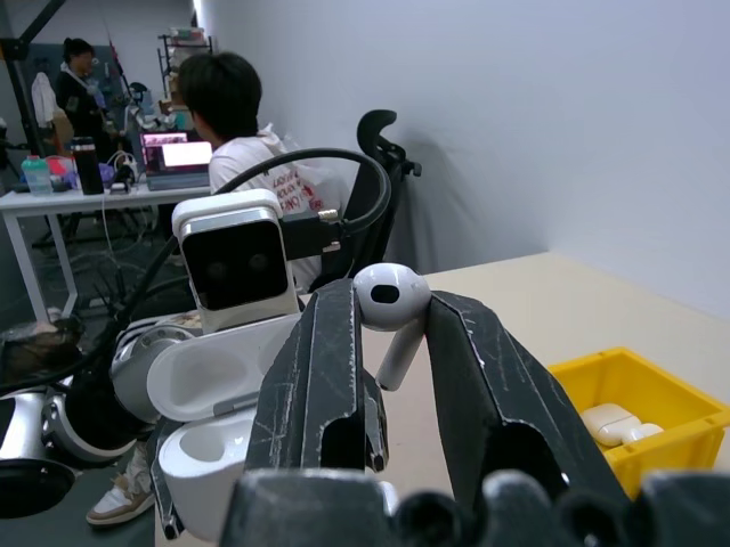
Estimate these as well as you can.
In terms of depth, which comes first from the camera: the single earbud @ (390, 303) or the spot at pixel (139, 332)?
The single earbud @ (390, 303).
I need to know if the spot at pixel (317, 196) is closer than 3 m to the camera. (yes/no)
Yes.
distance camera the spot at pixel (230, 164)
Approx. 116.7 cm.
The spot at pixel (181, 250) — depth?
Approx. 17.7 cm.
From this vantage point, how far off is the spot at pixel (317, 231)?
Approx. 20.8 cm.
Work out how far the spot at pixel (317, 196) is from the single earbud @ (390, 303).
Approx. 126.0 cm.
